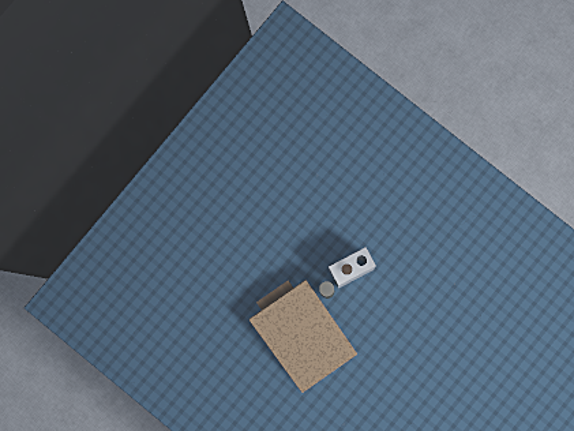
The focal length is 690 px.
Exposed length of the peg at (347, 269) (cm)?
1.0

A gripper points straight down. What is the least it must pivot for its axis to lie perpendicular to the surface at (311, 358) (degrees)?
16

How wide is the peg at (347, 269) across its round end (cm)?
1.7

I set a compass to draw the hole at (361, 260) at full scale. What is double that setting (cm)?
1.7

